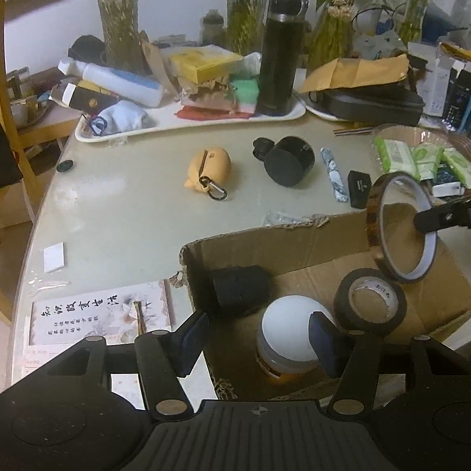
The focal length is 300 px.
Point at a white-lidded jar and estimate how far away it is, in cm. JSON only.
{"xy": [289, 336], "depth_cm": 19.4}
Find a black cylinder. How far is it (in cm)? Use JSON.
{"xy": [242, 289], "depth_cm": 24.9}
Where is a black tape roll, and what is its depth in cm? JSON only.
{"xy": [371, 304], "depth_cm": 28.6}
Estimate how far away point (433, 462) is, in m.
0.039
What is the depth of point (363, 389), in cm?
6.8
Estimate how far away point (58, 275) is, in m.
0.279
